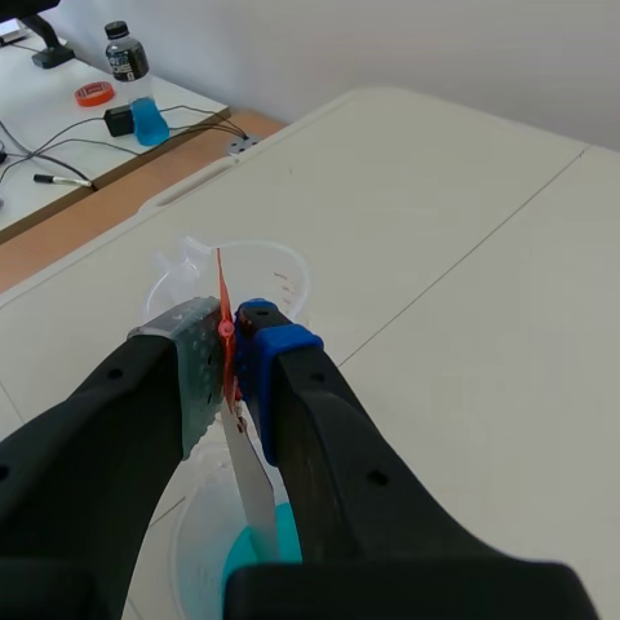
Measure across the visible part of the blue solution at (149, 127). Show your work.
Real size ≈ 9.2 cm
Opposite edges: (136, 100), (157, 144)
Size in the image = √((157 − 136)² + (144 − 100)²) = 49 px
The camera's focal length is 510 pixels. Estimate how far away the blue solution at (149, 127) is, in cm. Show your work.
Depth = focal length × real size ÷ size in the image = 510 × 9.2 ÷ 49 = 95.8 cm
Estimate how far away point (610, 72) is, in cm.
53.4
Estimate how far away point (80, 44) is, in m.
1.569
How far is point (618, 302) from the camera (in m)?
0.342
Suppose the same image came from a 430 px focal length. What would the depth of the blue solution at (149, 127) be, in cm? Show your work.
Depth = focal length × real size ÷ size in the image = 430 × 9.2 ÷ 49 = 80.7 cm
